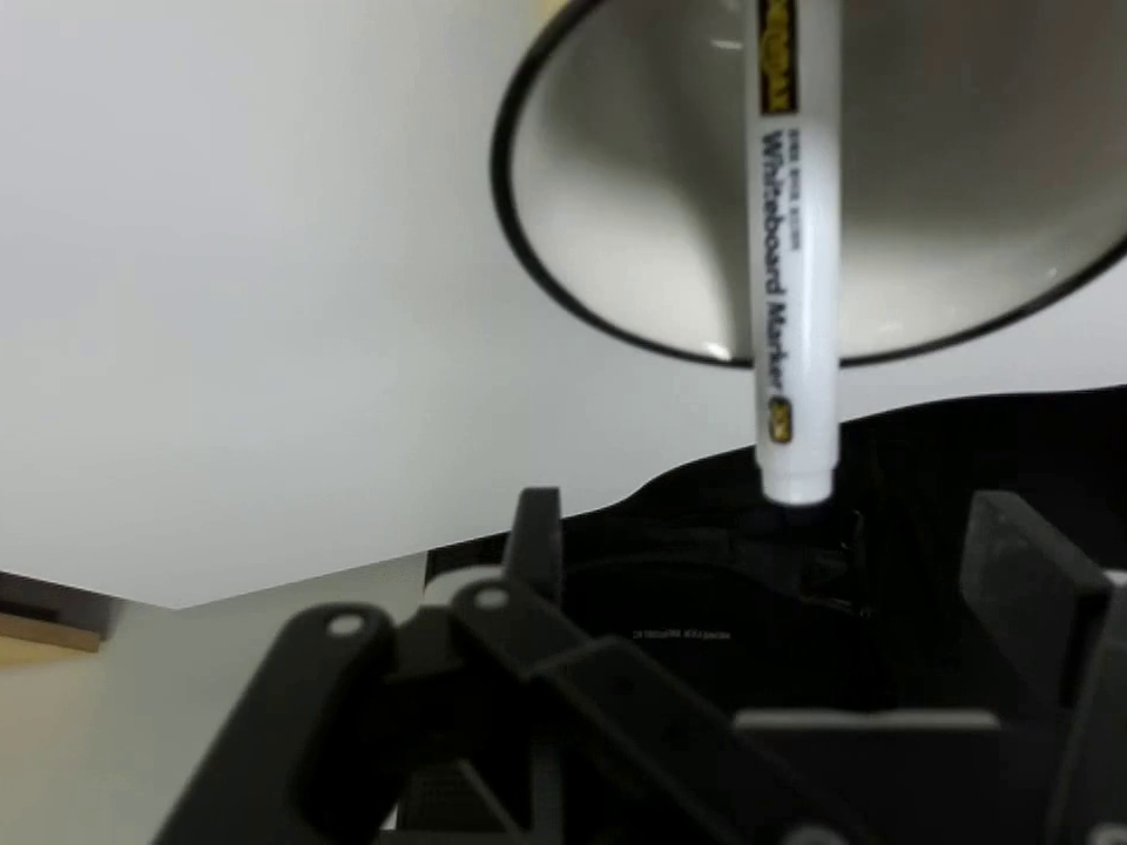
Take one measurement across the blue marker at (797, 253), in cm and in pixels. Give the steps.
Real size: about 1.4 cm
Endpoints: (749, 253), (841, 253)
Apparent size = 841 - 749 = 92 px
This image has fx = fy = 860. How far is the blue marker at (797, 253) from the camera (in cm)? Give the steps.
Depth = focal length * real size / apparent size = 860 * 1.4 / 92 = 13.1 cm
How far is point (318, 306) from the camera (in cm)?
31.2
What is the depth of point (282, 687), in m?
0.099
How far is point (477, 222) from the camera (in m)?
0.266
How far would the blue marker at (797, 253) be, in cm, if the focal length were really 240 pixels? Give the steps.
Depth = focal length * real size / apparent size = 240 * 1.4 / 92 = 3.7 cm
